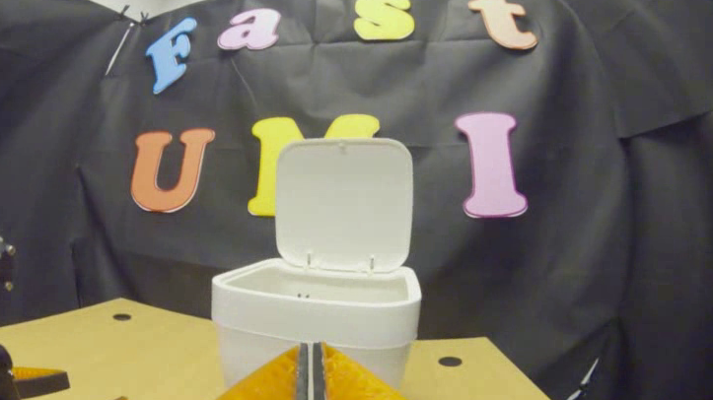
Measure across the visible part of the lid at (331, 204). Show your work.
True size ~ 19.8 cm
Endpoints: (275, 204), (412, 204)
Size in pixels = 412 - 275 = 137 px
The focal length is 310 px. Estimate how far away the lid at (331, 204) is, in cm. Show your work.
Distance from the camera = focal length * true size / size in pixels = 310 * 19.8 / 137 = 44.8 cm
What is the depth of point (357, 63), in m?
0.82
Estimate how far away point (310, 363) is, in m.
0.13
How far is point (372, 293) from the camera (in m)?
0.41
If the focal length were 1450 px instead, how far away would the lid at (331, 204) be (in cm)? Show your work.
Distance from the camera = focal length * true size / size in pixels = 1450 * 19.8 / 137 = 209.6 cm
